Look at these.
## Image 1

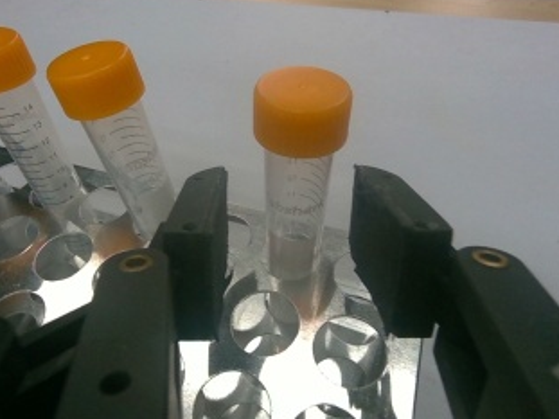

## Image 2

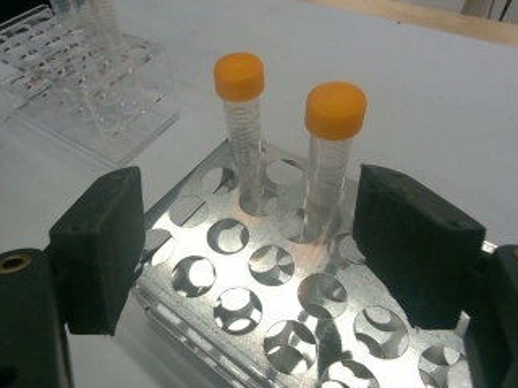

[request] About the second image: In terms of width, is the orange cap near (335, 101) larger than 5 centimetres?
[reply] No.
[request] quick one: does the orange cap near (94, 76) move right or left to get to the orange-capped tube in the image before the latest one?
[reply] Right.
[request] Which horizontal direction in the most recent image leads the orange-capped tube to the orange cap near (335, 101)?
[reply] Right.
